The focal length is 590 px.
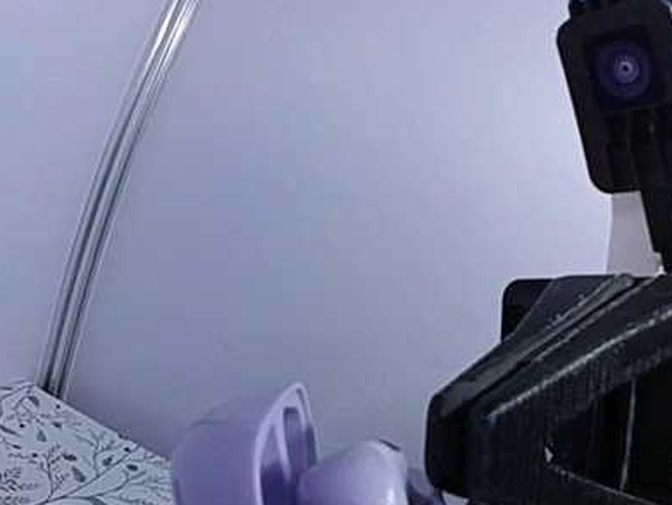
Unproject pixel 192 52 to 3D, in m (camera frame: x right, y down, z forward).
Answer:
(-0.192, -0.267, 0.738)

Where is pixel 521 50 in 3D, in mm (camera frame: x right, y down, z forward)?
(215, -243, 647)

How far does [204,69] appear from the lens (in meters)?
0.733

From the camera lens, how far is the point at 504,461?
0.081 m

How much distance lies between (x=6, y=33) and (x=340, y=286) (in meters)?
0.461

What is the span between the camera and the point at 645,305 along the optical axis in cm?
10.6

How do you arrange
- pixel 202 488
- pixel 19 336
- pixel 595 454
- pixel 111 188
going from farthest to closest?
pixel 111 188 → pixel 19 336 → pixel 595 454 → pixel 202 488

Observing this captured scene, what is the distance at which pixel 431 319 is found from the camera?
25.83 inches

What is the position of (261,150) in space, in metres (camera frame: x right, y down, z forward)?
(-0.092, -0.125, 0.710)

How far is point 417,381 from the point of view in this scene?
2.152 ft

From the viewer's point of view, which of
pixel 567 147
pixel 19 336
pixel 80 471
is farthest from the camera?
pixel 19 336

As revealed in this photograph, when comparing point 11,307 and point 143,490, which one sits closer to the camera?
point 143,490

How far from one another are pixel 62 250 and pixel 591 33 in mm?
719

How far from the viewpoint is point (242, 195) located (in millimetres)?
712

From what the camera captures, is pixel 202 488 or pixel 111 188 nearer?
pixel 202 488

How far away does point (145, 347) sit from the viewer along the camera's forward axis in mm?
733

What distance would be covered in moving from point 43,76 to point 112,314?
12.81 inches

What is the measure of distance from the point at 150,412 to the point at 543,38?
2.232 feet

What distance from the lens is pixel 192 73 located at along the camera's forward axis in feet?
2.416

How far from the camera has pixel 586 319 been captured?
10.7cm

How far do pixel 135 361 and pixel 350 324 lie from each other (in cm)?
29.4

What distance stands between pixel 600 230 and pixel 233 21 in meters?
0.526

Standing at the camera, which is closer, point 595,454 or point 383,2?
point 595,454
